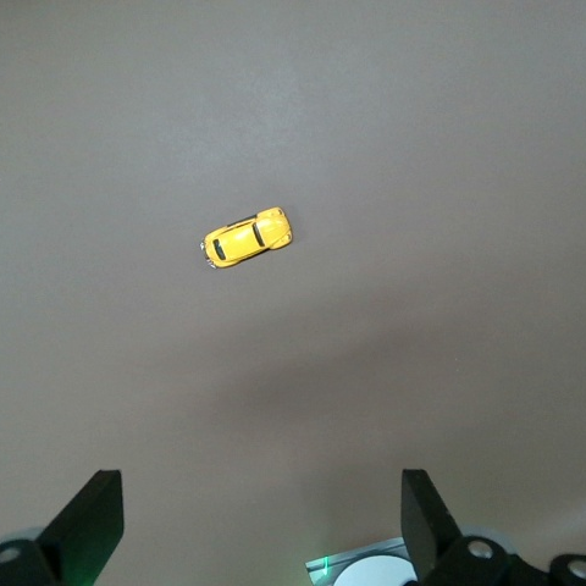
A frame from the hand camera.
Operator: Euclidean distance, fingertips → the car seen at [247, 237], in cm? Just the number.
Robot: 41.5
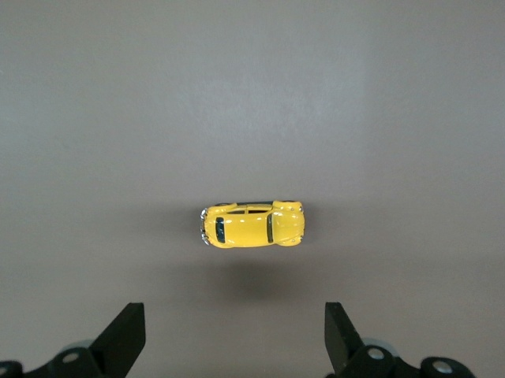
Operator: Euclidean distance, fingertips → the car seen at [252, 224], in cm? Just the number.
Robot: 13.6
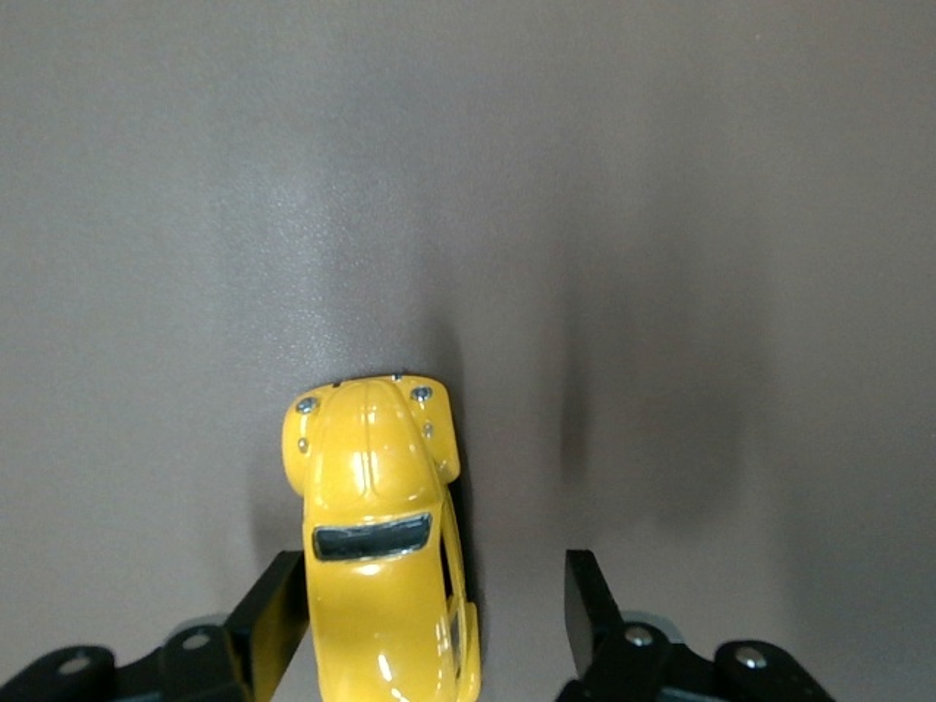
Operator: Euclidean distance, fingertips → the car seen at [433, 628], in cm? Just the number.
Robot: 2.5
